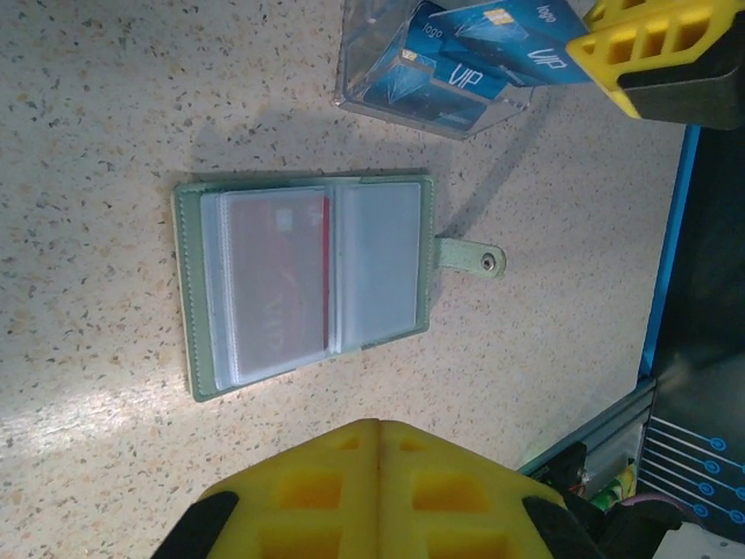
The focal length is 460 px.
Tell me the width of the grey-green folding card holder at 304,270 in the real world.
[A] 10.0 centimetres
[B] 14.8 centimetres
A
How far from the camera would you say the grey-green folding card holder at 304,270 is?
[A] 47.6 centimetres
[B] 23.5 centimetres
B
